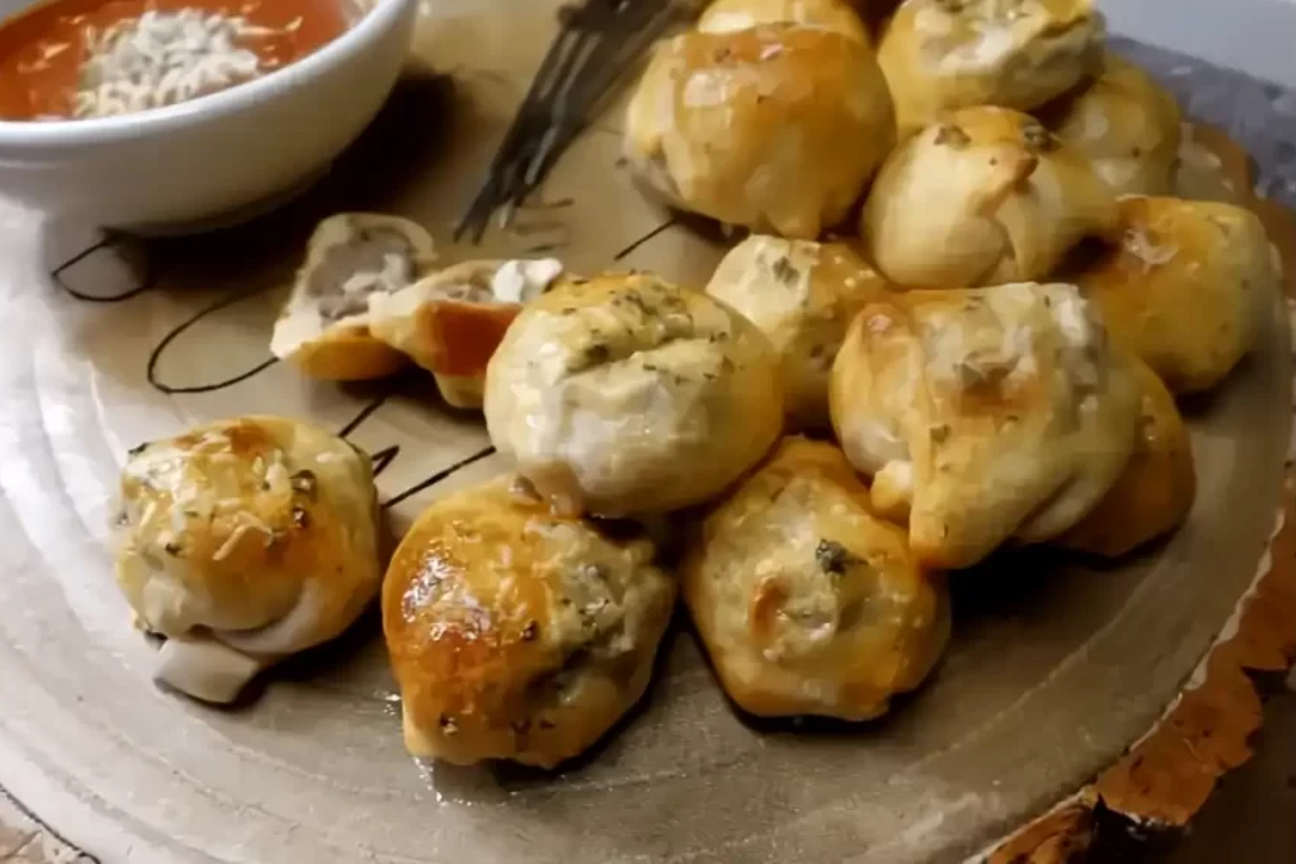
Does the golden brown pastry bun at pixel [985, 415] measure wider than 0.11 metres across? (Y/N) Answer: N
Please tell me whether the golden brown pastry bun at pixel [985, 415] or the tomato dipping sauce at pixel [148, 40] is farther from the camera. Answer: The farther one is the tomato dipping sauce.
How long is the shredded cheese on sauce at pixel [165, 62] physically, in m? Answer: About 0.050 metres, I think.
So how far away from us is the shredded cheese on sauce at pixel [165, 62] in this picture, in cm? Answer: Maybe 50.2 centimetres.
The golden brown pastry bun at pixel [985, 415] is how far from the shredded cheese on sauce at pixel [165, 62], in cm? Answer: It's about 23.2 centimetres.
